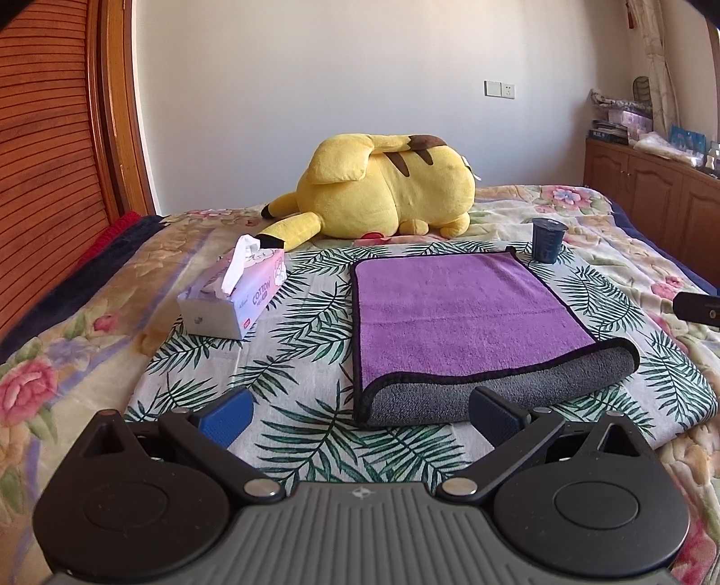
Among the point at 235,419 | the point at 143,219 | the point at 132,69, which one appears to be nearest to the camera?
the point at 235,419

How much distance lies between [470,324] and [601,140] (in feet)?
5.708

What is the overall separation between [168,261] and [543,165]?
179.2cm

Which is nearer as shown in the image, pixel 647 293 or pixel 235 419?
pixel 235 419

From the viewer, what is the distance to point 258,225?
77.9 cm

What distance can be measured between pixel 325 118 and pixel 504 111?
900 millimetres

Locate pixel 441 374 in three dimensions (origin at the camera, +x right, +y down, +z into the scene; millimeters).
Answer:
(73, 58, 304)

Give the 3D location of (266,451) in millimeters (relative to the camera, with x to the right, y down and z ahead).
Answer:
(-76, 109, 238)

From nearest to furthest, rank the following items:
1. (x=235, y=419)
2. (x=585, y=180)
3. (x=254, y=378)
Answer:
(x=235, y=419)
(x=254, y=378)
(x=585, y=180)

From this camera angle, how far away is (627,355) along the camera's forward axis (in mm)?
254

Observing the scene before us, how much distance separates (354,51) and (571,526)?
67.61 inches

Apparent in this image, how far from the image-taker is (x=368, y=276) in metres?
0.474

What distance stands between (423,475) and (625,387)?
9.23 inches

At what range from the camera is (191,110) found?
1.306 meters

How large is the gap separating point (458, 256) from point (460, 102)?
1.289m

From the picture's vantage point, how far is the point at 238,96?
4.261 ft

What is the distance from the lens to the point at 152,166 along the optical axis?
1441 millimetres

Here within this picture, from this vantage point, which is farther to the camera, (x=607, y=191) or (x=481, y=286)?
(x=607, y=191)

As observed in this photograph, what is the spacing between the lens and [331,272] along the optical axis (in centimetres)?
50.2

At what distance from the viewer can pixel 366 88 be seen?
1.322 meters

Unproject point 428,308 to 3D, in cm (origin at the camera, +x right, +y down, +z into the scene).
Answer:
(7.7, -0.4, 39.8)

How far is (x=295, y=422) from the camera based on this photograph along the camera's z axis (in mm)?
265

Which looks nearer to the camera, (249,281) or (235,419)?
(235,419)
